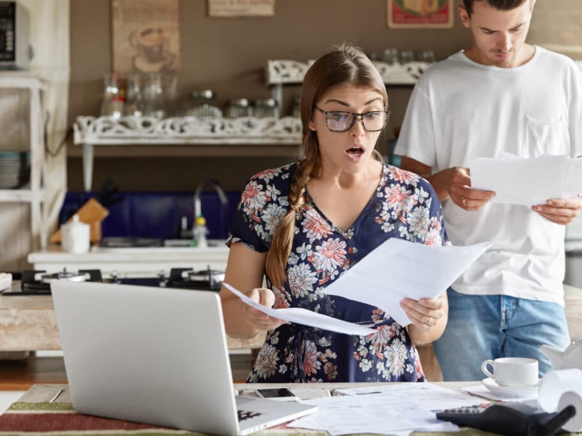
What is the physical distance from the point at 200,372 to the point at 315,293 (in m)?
0.61

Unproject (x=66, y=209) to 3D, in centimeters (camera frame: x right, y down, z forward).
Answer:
(-127, -5, 438)

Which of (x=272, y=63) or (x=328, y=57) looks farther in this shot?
(x=272, y=63)

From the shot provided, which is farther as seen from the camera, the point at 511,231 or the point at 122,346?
the point at 511,231

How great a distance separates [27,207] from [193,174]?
95 cm

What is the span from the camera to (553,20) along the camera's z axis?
322 cm

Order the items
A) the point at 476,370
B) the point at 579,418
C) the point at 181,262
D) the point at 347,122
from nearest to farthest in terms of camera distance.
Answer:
the point at 579,418 → the point at 347,122 → the point at 476,370 → the point at 181,262

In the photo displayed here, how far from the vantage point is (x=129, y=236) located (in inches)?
176

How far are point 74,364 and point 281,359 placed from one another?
58 centimetres

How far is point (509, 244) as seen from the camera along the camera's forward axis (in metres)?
2.04

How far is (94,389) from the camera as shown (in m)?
1.26

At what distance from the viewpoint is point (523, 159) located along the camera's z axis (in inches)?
69.3

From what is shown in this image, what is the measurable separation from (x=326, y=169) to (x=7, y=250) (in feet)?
9.83

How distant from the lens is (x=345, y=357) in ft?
5.52

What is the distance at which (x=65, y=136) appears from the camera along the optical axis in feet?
14.5

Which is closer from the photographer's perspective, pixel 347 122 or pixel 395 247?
pixel 395 247

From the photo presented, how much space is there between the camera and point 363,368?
1.68m

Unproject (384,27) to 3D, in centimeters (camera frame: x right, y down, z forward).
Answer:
(55, -113, 454)

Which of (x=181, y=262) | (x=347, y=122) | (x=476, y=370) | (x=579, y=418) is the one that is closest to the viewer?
(x=579, y=418)

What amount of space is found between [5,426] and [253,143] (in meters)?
3.05

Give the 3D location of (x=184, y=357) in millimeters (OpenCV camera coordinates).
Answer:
(-156, 205, 1141)

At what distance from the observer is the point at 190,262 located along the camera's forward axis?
12.9 ft

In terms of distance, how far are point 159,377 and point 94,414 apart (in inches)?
7.2
